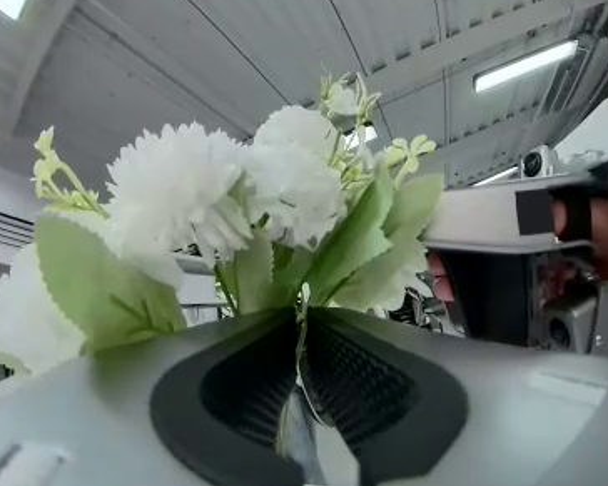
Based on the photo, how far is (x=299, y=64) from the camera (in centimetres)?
166.6

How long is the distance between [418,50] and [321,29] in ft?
3.079

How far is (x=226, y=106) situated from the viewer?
195.3cm

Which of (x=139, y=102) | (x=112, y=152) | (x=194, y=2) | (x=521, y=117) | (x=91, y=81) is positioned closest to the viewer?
(x=194, y=2)

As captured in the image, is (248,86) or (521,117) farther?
(521,117)

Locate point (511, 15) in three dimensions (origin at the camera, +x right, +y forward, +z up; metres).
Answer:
(1.895, 1.275, 1.896)

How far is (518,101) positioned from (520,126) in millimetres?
510

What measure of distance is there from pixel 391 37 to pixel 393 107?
0.903 metres

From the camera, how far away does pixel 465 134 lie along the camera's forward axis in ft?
10.431

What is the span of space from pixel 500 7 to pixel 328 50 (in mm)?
1646

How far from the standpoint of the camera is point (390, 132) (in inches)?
110.55

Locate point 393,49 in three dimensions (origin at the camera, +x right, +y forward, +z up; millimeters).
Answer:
(762, 1637, 1576)

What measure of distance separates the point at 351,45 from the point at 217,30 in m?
1.026

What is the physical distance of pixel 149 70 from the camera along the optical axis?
55.96 inches

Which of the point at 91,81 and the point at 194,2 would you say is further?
the point at 91,81

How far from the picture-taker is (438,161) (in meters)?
3.571

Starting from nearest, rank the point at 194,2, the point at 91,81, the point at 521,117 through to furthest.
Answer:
the point at 194,2 → the point at 91,81 → the point at 521,117

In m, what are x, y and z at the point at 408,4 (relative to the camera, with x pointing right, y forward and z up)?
(0.786, 1.248, 1.698)

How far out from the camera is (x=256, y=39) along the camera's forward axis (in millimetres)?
1389

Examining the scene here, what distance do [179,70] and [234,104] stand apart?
566 mm

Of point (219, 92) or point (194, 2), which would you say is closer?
point (194, 2)

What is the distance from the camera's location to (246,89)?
181.5 cm

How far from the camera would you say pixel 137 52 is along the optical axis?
1.252 meters
